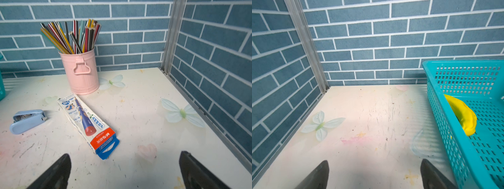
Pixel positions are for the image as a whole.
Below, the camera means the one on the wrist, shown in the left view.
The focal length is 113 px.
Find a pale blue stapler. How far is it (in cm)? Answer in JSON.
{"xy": [27, 120], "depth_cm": 24.1}
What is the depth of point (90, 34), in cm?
26.1
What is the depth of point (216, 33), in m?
0.30
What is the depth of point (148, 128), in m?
0.26
